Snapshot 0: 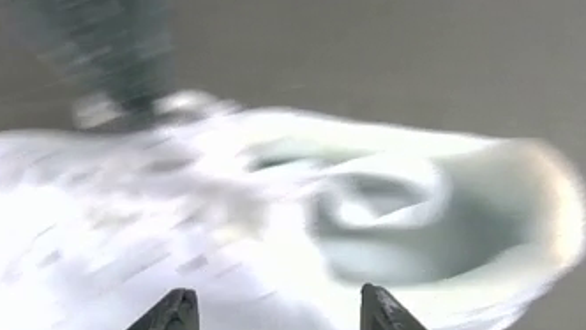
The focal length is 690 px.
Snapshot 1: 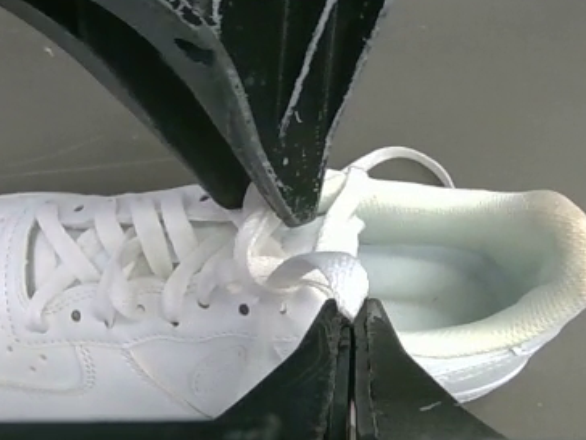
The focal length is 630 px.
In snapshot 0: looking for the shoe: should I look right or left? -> left
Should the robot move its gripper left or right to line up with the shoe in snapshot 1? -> left
